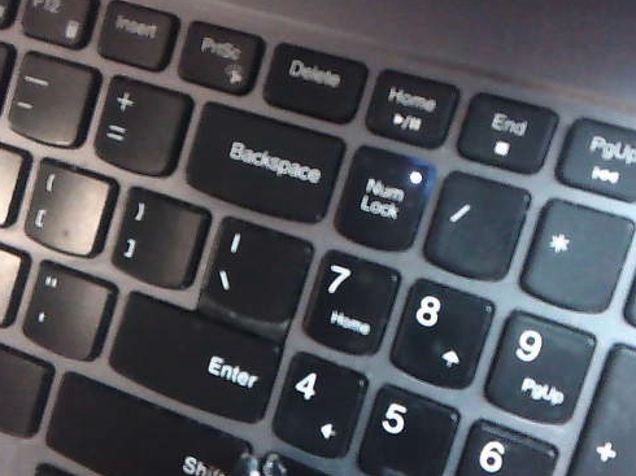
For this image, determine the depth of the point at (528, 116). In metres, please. Somewhere near 0.094 m.
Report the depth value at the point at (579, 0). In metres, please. It's about 0.091 m away.
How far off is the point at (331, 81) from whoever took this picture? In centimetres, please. 10.0 cm or so.
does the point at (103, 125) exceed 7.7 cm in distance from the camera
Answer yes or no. Yes
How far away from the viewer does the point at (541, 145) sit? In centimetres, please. 9.3 cm from the camera.
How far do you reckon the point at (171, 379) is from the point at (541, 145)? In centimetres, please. The distance is about 7.5 cm.
